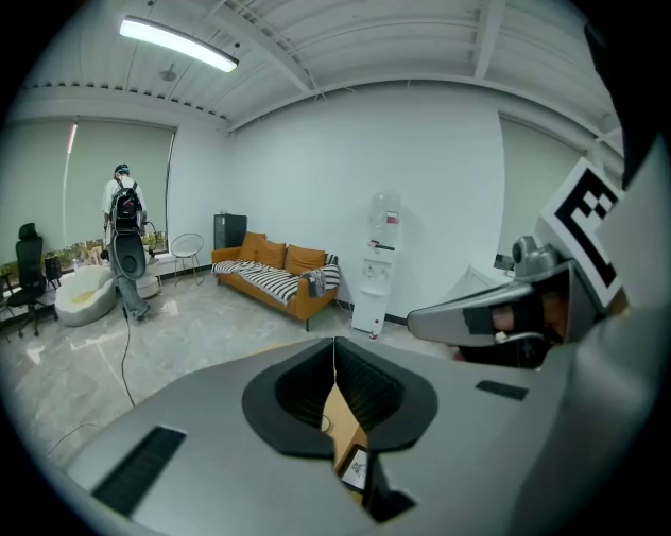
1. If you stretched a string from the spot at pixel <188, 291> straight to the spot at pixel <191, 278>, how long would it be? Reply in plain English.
Straight-line distance, the spot at pixel <188, 291> to the spot at pixel <191, 278>: 0.49 meters.
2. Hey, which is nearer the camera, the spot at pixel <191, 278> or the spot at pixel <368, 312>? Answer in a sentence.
When the spot at pixel <191, 278> and the spot at pixel <368, 312> are compared by distance to the camera, the closer is the spot at pixel <368, 312>.
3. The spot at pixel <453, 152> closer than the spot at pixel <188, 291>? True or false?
true
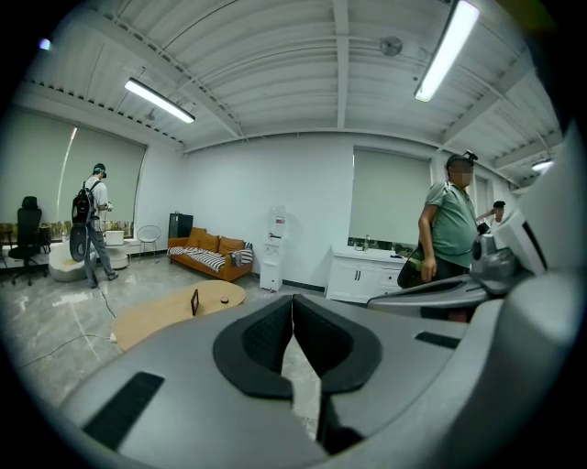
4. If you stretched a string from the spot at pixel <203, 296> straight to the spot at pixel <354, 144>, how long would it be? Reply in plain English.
Straight-line distance, the spot at pixel <203, 296> to the spot at pixel <354, 144>: 2.73 meters.
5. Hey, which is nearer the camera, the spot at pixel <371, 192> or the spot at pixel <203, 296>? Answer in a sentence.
When the spot at pixel <371, 192> and the spot at pixel <203, 296> are compared by distance to the camera, the closer is the spot at pixel <203, 296>.
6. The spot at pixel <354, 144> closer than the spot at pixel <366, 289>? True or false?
false
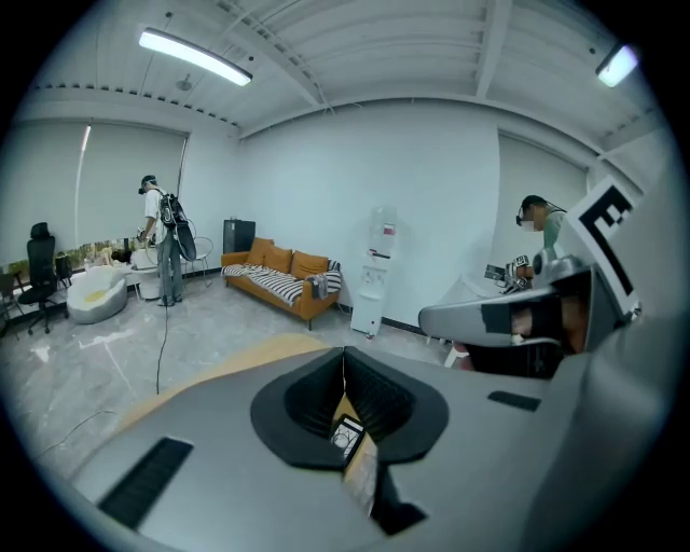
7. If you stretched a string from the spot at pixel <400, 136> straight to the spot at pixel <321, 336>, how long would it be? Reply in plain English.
Straight-line distance, the spot at pixel <400, 136> to the spot at pixel <321, 336>: 2.22 meters.
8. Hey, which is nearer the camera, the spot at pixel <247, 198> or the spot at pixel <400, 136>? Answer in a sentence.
When the spot at pixel <247, 198> and the spot at pixel <400, 136> are compared by distance to the camera, the closer is the spot at pixel <400, 136>.
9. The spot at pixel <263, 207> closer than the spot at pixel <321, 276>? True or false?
false
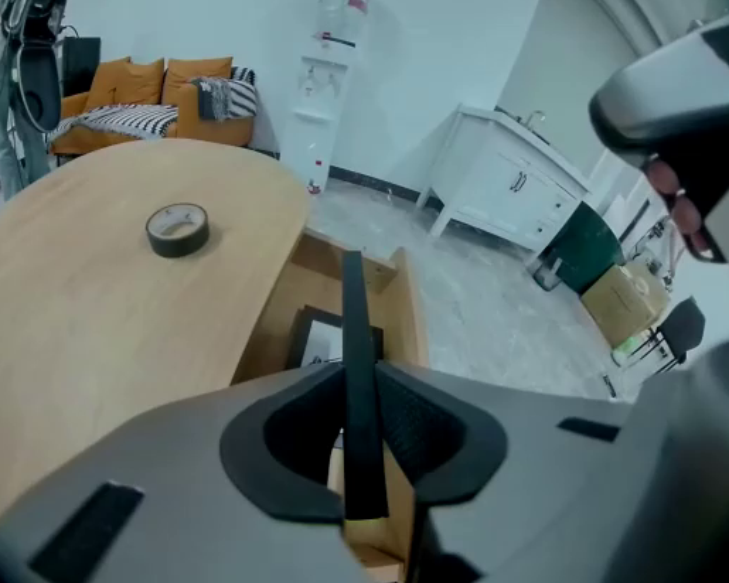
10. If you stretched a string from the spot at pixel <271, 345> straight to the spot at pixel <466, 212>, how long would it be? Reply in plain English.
Straight-line distance, the spot at pixel <271, 345> to the spot at pixel <466, 212>: 1.25 meters.
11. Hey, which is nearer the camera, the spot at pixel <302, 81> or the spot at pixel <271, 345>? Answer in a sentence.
When the spot at pixel <302, 81> and the spot at pixel <271, 345> are compared by distance to the camera, the closer is the spot at pixel <271, 345>.
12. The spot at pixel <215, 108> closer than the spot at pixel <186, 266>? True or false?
false
